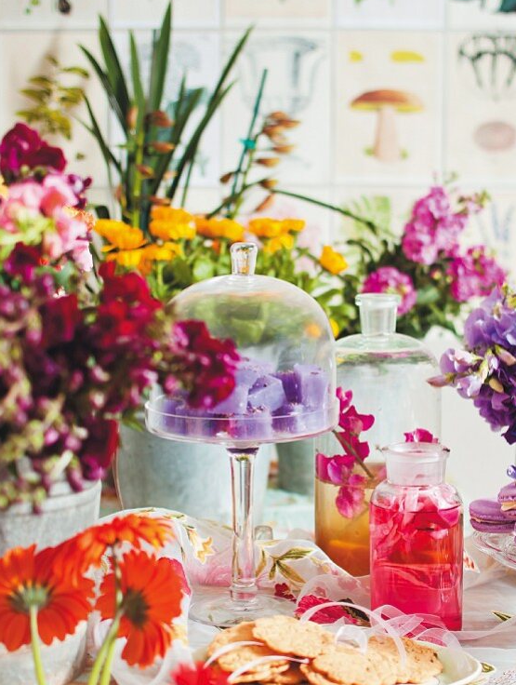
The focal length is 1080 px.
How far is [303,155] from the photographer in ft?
10.3

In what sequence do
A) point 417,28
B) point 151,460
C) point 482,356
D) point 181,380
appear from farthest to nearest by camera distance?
point 417,28 → point 151,460 → point 482,356 → point 181,380

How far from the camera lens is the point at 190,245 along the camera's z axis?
1723 millimetres

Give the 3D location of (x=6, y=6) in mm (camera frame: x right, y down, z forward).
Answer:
(-711, -945, 3103)

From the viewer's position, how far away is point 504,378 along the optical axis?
120 centimetres

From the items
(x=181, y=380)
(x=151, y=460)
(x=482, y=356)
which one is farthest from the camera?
(x=151, y=460)

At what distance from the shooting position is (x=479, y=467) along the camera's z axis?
3.15 meters

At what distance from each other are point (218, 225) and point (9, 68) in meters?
1.70

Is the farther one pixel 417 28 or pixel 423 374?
pixel 417 28

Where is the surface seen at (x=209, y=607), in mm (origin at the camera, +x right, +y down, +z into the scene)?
(-51, 280, 1140)

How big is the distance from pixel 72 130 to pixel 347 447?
6.80 feet

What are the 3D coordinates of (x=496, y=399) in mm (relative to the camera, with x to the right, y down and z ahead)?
(267, 64, 1203)

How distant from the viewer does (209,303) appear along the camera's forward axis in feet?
3.85

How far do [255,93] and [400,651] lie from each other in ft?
7.87

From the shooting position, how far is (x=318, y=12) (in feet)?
10.1

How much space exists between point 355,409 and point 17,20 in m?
2.21

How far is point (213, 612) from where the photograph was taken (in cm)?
112

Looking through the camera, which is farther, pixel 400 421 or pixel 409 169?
pixel 409 169

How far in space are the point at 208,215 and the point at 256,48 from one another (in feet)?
4.84

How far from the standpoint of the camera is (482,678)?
0.95 metres

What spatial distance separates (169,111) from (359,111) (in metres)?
0.54

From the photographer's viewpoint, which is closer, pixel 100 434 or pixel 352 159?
pixel 100 434

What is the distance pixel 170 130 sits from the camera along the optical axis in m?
3.05
